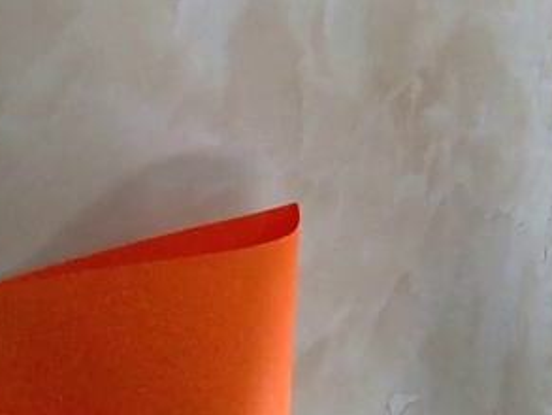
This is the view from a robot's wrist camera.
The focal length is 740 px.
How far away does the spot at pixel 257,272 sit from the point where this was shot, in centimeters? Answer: Roughly 10.4 cm from the viewpoint.
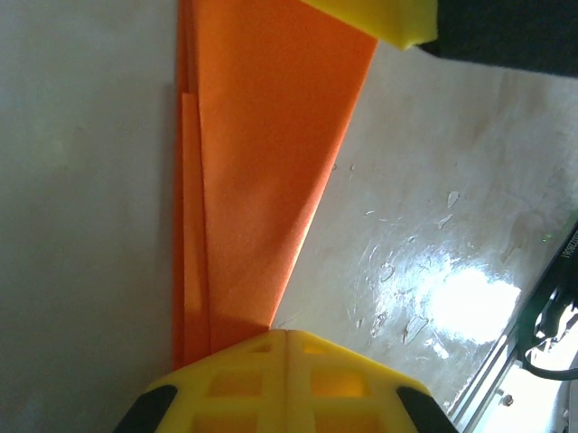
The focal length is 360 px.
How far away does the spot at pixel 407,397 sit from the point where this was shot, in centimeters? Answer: Roughly 6.0 cm from the viewpoint.
